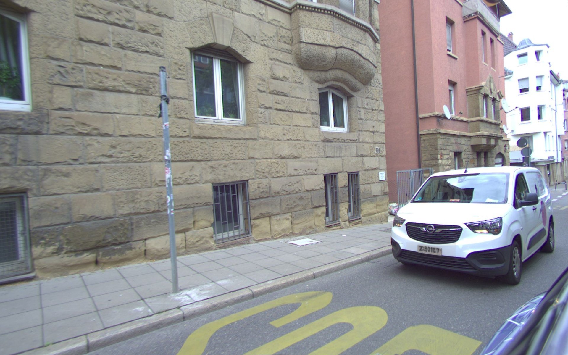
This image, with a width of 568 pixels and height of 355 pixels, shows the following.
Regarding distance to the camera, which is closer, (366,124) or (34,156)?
(34,156)

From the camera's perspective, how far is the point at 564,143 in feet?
136

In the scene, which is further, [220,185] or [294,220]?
[294,220]

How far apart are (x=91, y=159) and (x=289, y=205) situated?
14.9 feet

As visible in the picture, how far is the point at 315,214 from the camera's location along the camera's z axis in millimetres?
8511

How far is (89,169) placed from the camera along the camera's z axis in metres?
4.92

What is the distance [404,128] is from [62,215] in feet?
51.4

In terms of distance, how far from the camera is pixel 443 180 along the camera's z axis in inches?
261

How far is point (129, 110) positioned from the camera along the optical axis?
5360 mm

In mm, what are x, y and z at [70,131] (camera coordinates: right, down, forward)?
(-3406, -664, 4778)

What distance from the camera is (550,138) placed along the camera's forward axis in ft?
113

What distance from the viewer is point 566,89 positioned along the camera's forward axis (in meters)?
47.6

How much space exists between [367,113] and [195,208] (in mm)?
6981

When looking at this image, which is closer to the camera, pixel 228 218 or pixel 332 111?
pixel 228 218

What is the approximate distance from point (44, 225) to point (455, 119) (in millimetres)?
17646

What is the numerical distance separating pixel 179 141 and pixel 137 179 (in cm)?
108

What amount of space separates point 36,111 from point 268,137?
4.51 m

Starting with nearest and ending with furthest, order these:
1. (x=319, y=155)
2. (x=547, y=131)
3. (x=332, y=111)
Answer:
(x=319, y=155) < (x=332, y=111) < (x=547, y=131)

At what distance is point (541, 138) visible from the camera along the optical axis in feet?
108

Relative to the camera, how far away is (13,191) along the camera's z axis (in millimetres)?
4368

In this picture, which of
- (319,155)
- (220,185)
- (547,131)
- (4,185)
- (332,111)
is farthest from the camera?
(547,131)

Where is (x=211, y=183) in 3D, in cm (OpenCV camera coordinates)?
(-149, 21, 637)

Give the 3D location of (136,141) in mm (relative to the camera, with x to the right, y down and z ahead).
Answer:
(-2654, -582, 5414)
